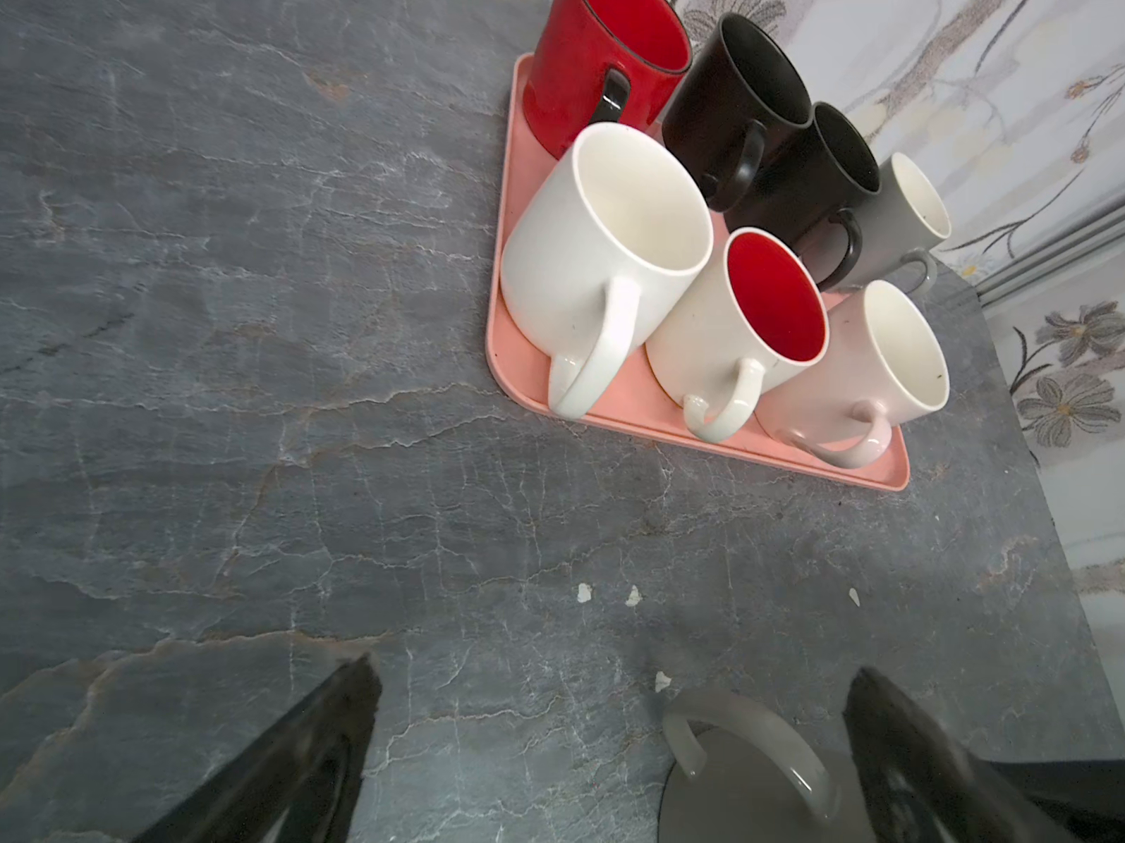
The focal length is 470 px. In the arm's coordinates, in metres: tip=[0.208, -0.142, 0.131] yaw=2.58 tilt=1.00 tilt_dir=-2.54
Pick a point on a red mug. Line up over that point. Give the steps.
Red mug: at (616, 54)
Going straight down, the gripper lands at: (441, 666)
Gap right in the picture ≈ 0.036 m
Gap up in the picture ≈ 0.287 m
Picture right, in the arm's axes = (cos(yaw), sin(yaw)) = (cos(2.58), sin(2.58)) = (-0.846, 0.533)
Picture up, in the arm's axes = (-sin(yaw), cos(yaw)) = (-0.533, -0.846)
Move = gap right × picture right + gap up × picture up = 0.036 × (-0.846, 0.533) + 0.287 × (-0.533, -0.846) = (-0.183, -0.224) m
New position = tip + move = (0.208, -0.142) + (-0.183, -0.224) = (0.025, -0.366) m
Length of the move = √((-0.183)² + (-0.224)²) = 0.289 m
Lined up before the move (within 0.02 m)? 0.289 ≥ 0.02, so no
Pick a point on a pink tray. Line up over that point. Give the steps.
Pink tray: at (634, 409)
Going straight down, the gripper lands at: (441, 666)
Gap right in the picture ≈ 0.098 m
Gap up in the picture ≈ 0.130 m
Picture right, in the arm's axes = (cos(yaw), sin(yaw)) = (cos(2.58), sin(2.58)) = (-0.846, 0.533)
Picture up, in the arm's axes = (-sin(yaw), cos(yaw)) = (-0.533, -0.846)
Move = gap right × picture right + gap up × picture up = 0.098 × (-0.846, 0.533) + 0.130 × (-0.533, -0.846) = (-0.152, -0.058) m
New position = tip + move = (0.208, -0.142) + (-0.152, -0.058) = (0.056, -0.200) m
Length of the move = √((-0.152)² + (-0.058)²) = 0.163 m
Lined up before the move (within 0.02 m)? 0.163 ≥ 0.02, so no
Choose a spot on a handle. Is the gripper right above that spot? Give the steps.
Handle: at (578, 383)
Going straight down, the gripper lands at: (441, 666)
Gap right in the picture ≈ 0.033 m
Gap up in the picture ≈ 0.108 m
Picture right, in the arm's axes = (cos(yaw), sin(yaw)) = (cos(2.58), sin(2.58)) = (-0.846, 0.533)
Picture up, in the arm's axes = (-sin(yaw), cos(yaw)) = (-0.533, -0.846)
Move = gap right × picture right + gap up × picture up = 0.033 × (-0.846, 0.533) + 0.108 × (-0.533, -0.846) = (-0.085, -0.074) m
New position = tip + move = (0.208, -0.142) + (-0.085, -0.074) = (0.123, -0.216) m
Length of the move = √((-0.085)² + (-0.074)²) = 0.113 m
Lined up (within 0.02 m)? 0.113 ≥ 0.02, so no
